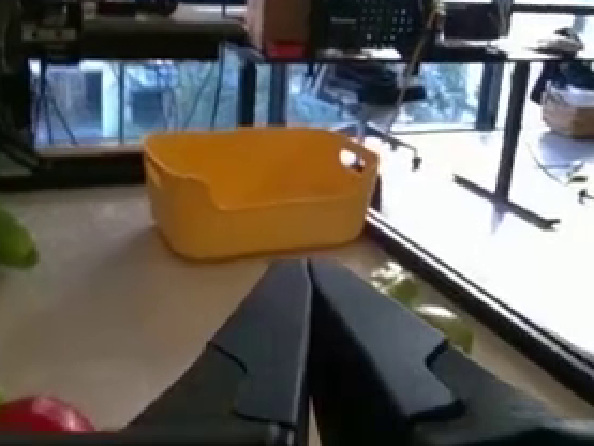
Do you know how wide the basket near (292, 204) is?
Probably around 197 millimeters.
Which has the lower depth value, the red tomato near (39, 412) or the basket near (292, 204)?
The red tomato, I think.
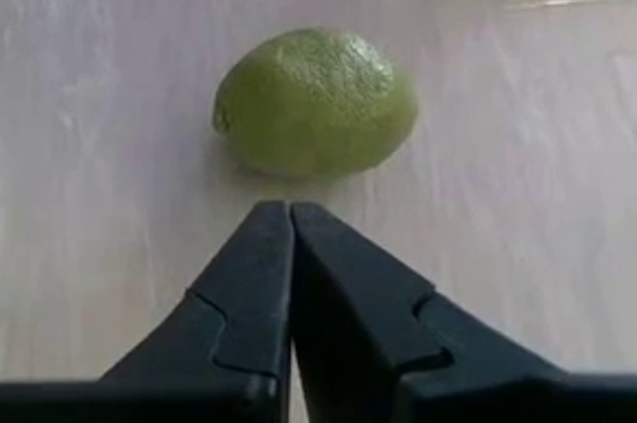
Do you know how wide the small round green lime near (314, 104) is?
Probably around 42 millimeters.
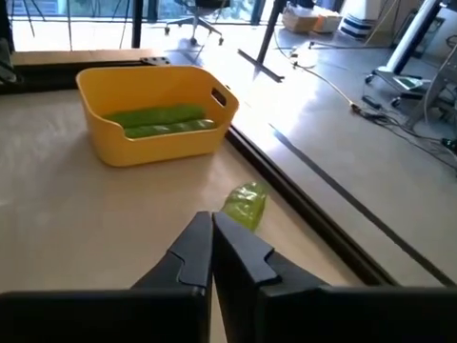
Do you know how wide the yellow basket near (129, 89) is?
Probably around 208 millimeters.
